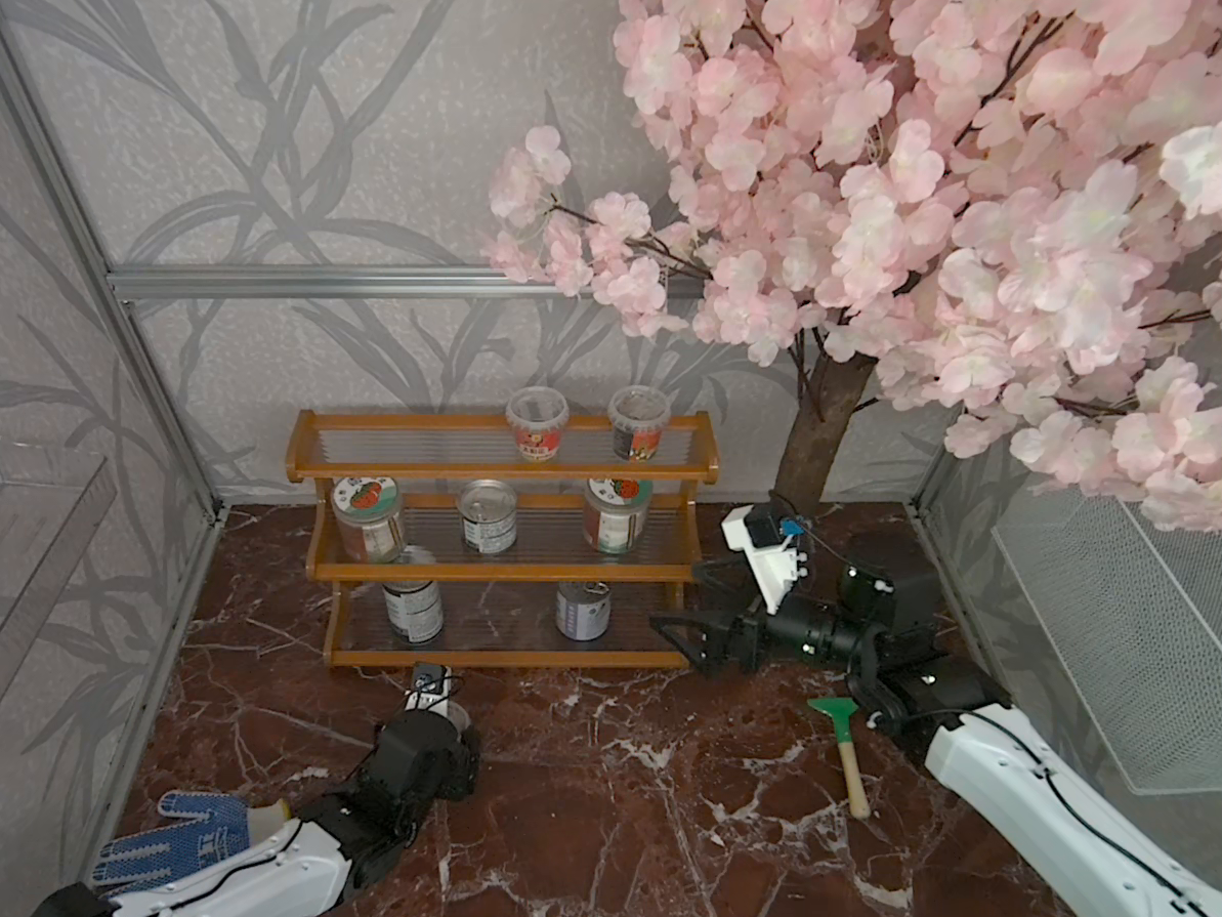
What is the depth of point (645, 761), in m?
0.945
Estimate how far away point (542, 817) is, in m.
0.903
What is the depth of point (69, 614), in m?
0.924
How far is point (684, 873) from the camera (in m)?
0.858
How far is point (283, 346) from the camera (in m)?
1.056
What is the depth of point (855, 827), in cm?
89.0
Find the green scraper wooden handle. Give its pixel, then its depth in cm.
(858, 800), 89.7 cm
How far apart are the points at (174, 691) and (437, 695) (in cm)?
45.8
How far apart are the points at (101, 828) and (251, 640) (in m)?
0.289
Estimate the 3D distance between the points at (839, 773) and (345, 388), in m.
0.853
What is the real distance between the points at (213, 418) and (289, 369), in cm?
16.0
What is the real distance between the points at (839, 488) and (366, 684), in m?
0.838
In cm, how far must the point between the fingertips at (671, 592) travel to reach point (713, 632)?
10.2
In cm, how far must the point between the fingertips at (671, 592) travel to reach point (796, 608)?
12.3
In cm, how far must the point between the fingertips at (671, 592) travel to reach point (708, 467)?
18.7
